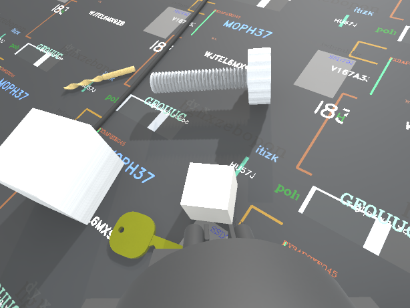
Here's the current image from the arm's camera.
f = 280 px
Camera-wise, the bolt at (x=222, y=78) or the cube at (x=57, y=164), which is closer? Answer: Looks like the cube.
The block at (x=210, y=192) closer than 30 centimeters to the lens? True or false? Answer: True.
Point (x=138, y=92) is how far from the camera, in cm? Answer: That's 24 centimeters.
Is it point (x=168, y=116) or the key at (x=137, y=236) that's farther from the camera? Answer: Looks like point (x=168, y=116).
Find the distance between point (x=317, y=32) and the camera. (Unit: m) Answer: Approximately 0.24 meters.
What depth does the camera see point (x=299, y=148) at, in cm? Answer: The depth is 19 centimeters.
